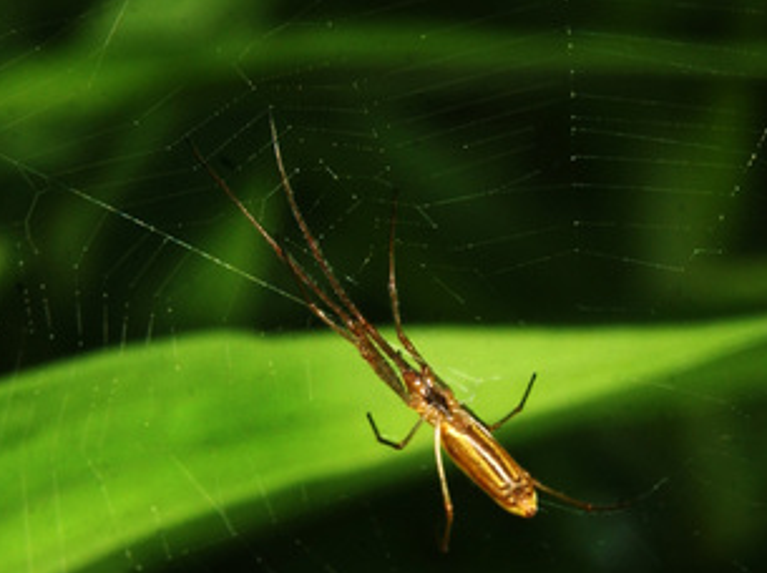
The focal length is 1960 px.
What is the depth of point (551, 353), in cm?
7.8
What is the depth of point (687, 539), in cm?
10.2
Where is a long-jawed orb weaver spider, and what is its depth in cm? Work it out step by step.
Location: (406, 375)
Edge pixels: (189, 144), (531, 516)
Apparent span = sqrt((531 - 189)^2 + (516 - 144)^2) = 505 px
True span: about 2.4 cm
Depth = focal length * true span / apparent span = 1960 * 2.4 / 505 = 9.3 cm
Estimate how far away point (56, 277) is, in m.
0.093
